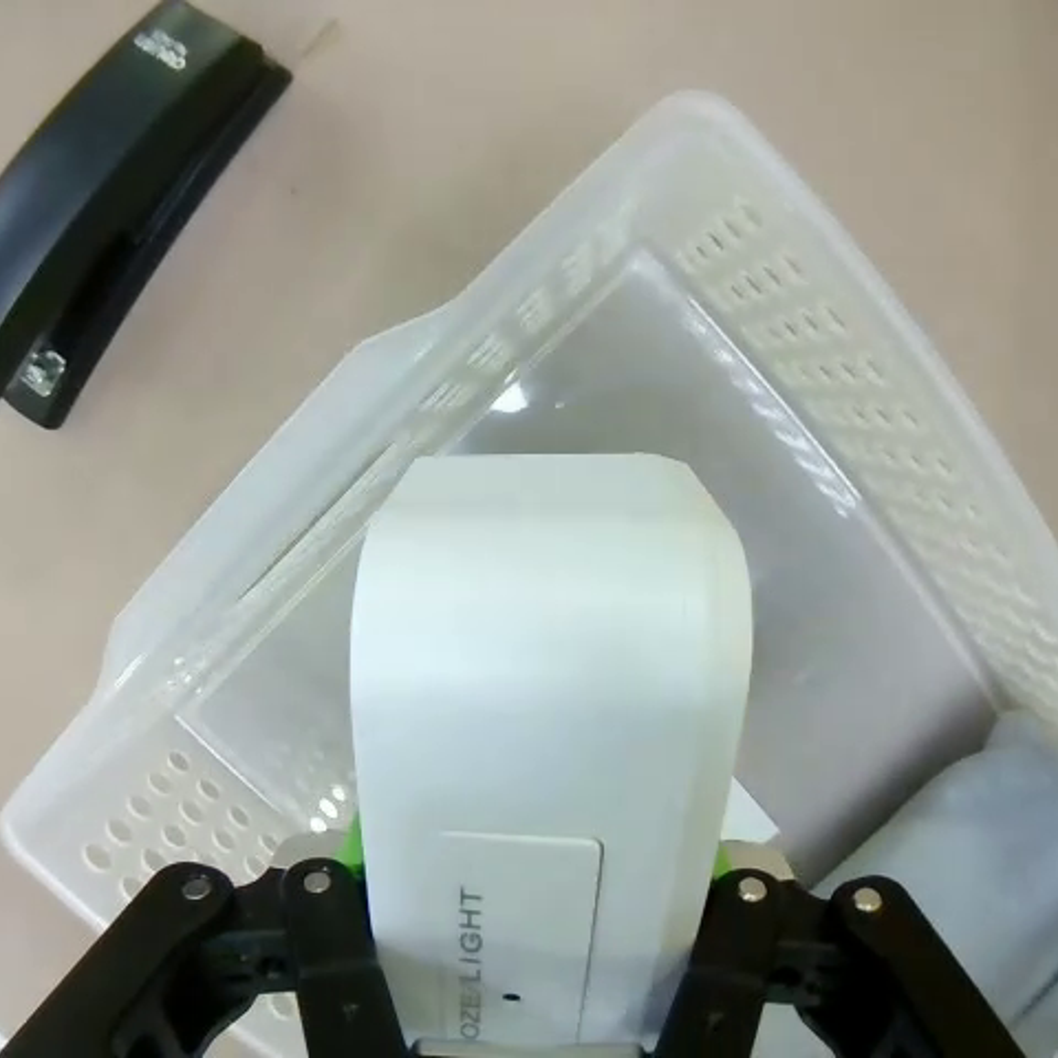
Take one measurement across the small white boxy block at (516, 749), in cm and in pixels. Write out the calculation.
Physical size ≈ 4.2 cm
Endpoints: (353, 749), (737, 749)
Size in the image = 737 - 353 = 384 px
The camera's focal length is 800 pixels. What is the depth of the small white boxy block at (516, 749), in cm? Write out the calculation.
Distance = focal length · physical size / size in the image = 800 · 4.2 / 384 = 8.8 cm
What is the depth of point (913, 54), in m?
0.16
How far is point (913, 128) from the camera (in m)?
0.17
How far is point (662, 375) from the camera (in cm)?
19.6
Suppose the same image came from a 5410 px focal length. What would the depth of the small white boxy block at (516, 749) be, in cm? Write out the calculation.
Distance = focal length · physical size / size in the image = 5410 · 4.2 / 384 = 59.2 cm
